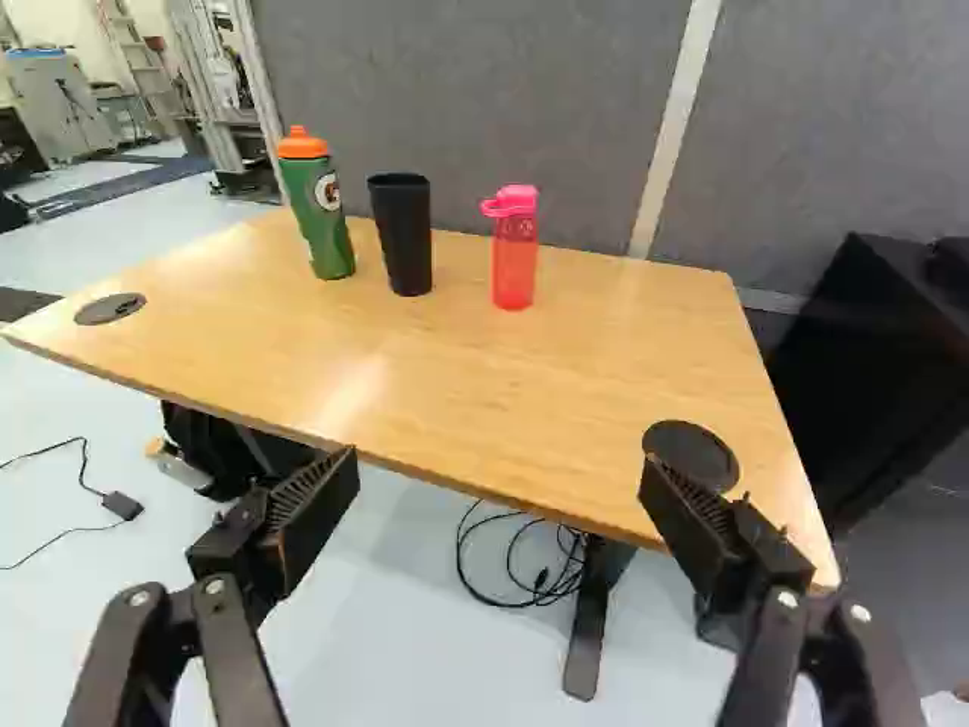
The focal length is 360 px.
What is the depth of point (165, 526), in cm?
100.9
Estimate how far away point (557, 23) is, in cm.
59.4
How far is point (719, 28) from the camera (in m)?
0.54
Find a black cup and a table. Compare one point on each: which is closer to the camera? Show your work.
Black cup: at (400, 234), depth ~ 53.3 cm
Table: at (456, 364), depth ~ 47.8 cm
Depths: 47.8 < 53.3
Answer: table
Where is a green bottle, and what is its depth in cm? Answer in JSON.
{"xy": [317, 208], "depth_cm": 56.4}
